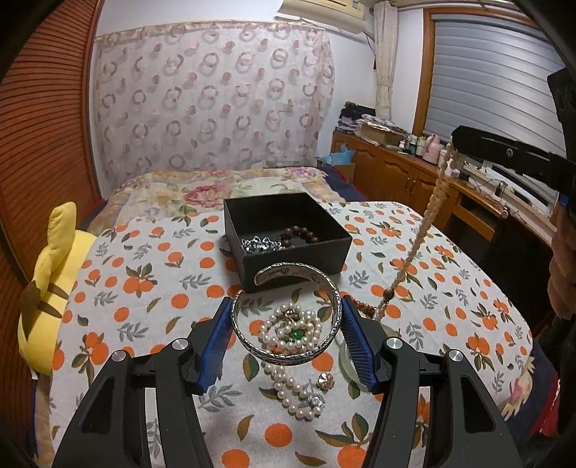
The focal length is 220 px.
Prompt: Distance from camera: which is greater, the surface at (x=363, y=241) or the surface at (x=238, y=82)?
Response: the surface at (x=238, y=82)

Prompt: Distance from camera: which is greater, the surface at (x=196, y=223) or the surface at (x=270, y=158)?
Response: the surface at (x=270, y=158)

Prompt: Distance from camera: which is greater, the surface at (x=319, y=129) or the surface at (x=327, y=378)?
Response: the surface at (x=319, y=129)

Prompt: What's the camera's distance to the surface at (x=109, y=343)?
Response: 0.15 m

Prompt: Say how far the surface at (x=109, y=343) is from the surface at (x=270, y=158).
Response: 2.17 m

